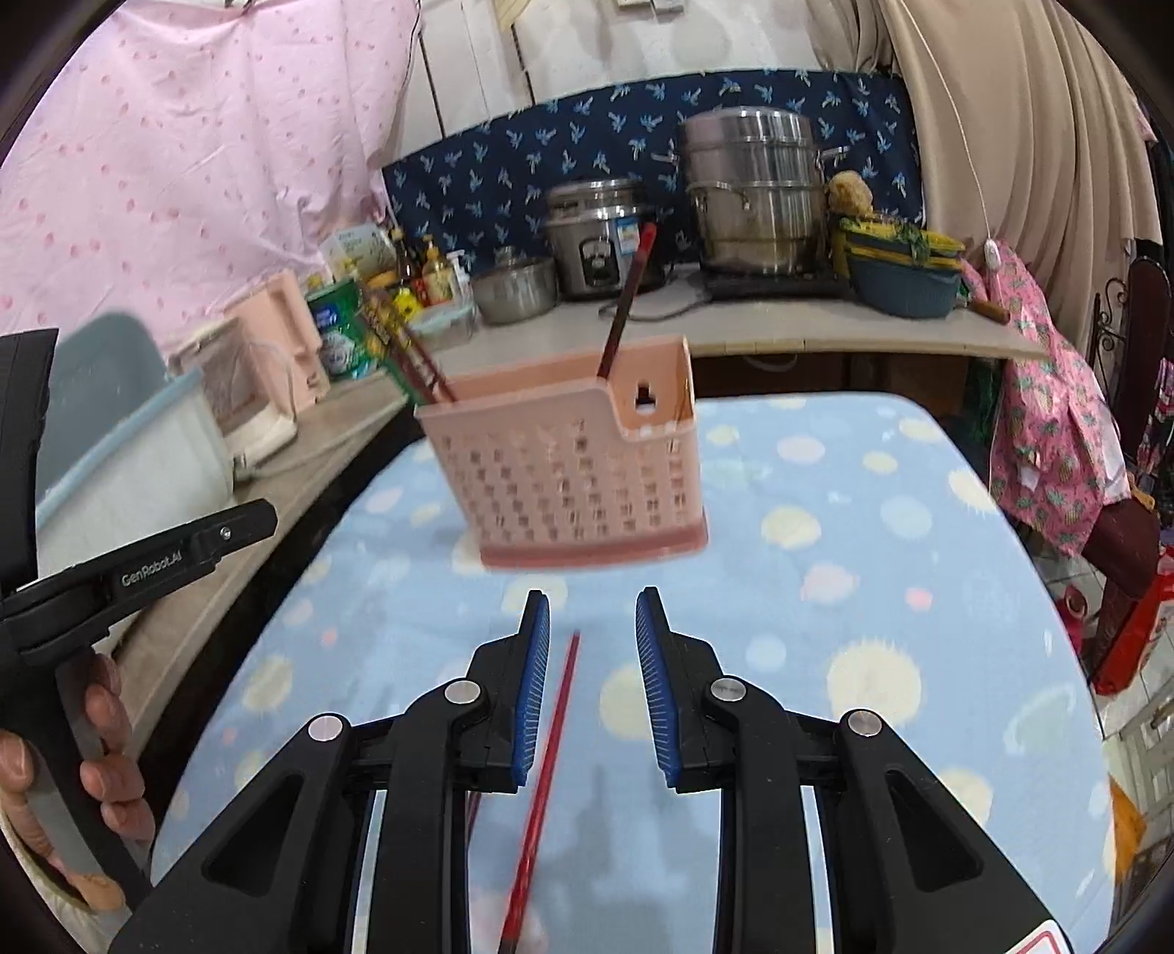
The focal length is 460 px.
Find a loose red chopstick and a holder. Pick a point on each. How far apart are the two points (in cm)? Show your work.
Loose red chopstick: at (551, 749), depth ≈ 22.8 cm
Holder: at (573, 478), depth ≈ 30.0 cm
Gap in the image plane ≈ 15.5 cm
Depth gap = 30.0 - 22.8 = 7.2 cm
Straight-line distance = √(gap in the image plane² + depth gap²) = √(15.5² + 7.2²) = 17.1 cm
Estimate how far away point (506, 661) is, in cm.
8.9
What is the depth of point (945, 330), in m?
0.536
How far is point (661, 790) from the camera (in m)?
0.198
